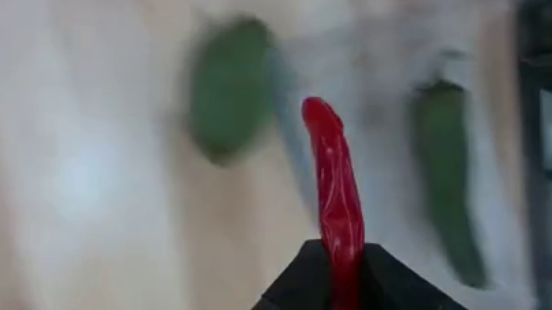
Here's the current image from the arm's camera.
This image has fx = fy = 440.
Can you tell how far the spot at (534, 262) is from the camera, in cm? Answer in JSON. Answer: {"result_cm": 29.9}
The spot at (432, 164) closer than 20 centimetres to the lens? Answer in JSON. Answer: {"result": false}
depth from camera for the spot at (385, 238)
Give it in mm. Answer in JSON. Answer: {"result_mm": 286}
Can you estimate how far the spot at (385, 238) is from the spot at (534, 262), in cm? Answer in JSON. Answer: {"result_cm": 11.5}
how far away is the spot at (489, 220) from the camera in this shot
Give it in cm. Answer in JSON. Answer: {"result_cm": 29.4}
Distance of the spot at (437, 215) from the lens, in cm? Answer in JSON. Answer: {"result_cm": 25.5}
